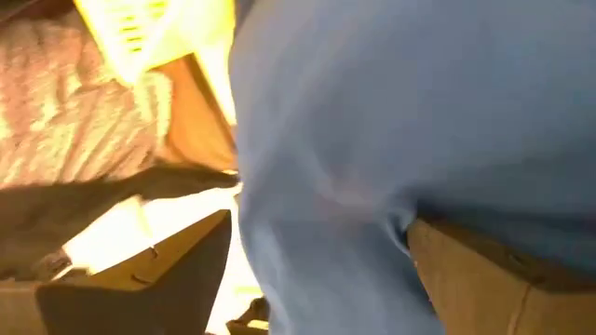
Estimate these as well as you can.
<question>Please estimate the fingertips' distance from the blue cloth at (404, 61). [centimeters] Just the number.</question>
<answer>5.9</answer>
